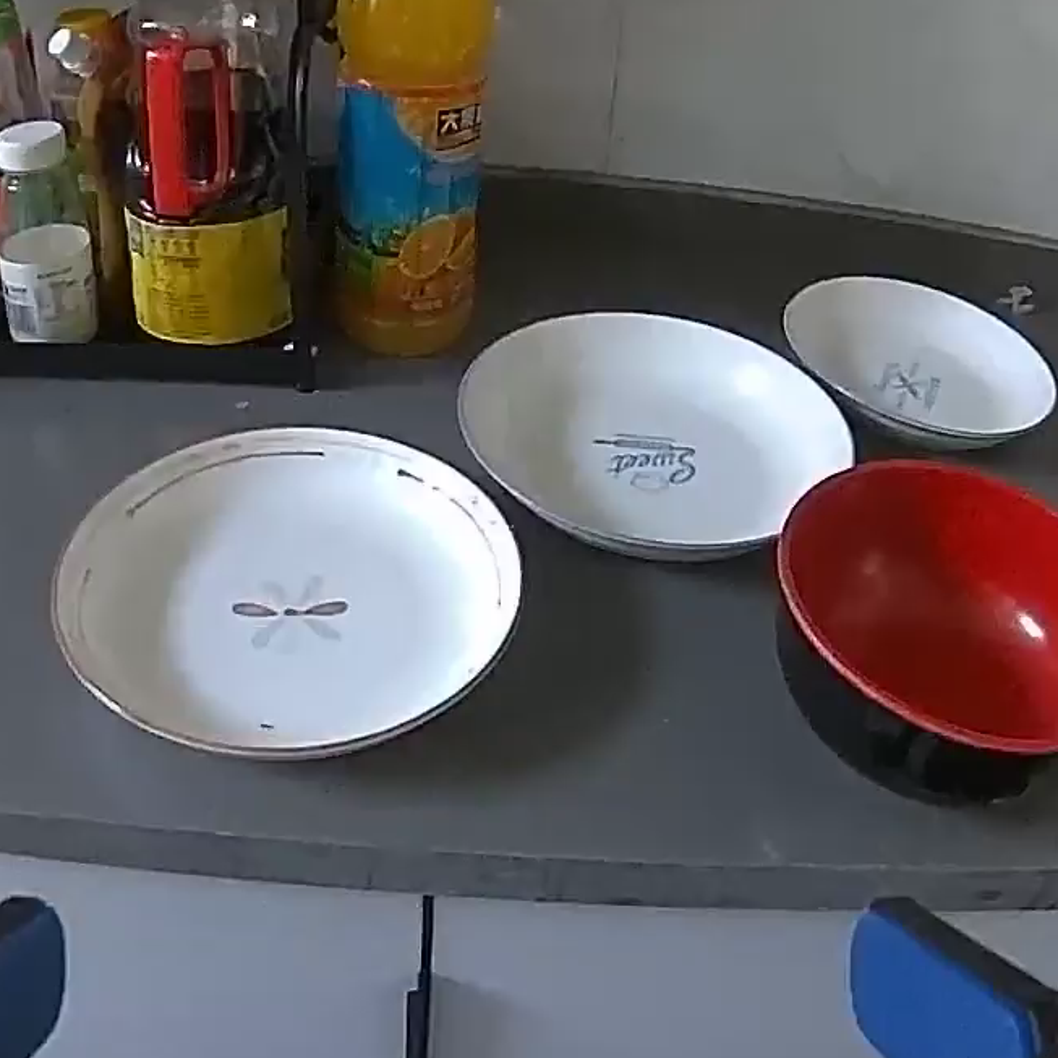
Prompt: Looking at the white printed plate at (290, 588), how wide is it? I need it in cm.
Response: About 19.9 centimeters

